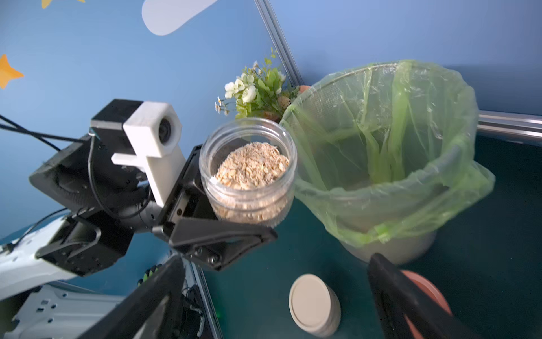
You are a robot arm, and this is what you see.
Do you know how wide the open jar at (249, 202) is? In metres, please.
0.075 m
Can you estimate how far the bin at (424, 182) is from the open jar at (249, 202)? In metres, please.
0.168 m
